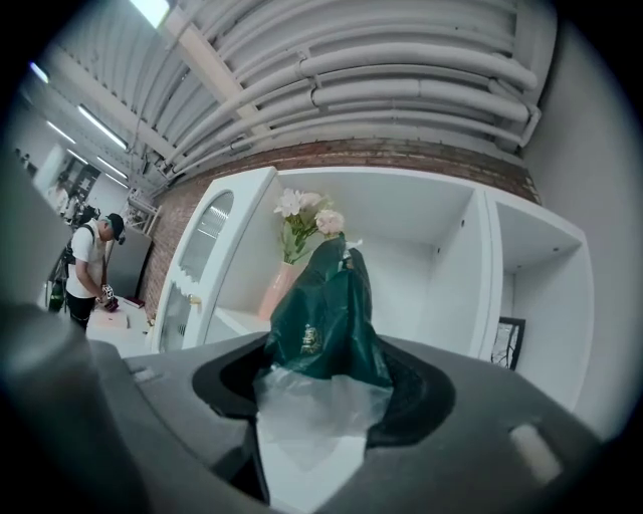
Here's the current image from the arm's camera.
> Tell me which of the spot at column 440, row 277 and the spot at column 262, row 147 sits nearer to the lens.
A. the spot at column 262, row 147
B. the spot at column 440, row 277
B. the spot at column 440, row 277
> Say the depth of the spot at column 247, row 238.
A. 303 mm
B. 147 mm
A. 303 mm
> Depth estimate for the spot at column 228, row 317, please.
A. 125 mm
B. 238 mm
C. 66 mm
B. 238 mm
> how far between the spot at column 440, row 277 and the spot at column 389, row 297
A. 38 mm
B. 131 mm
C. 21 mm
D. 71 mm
B. 131 mm
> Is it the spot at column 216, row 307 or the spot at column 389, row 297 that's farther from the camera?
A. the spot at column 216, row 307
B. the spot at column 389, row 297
B. the spot at column 389, row 297
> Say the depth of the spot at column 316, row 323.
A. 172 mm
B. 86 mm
B. 86 mm
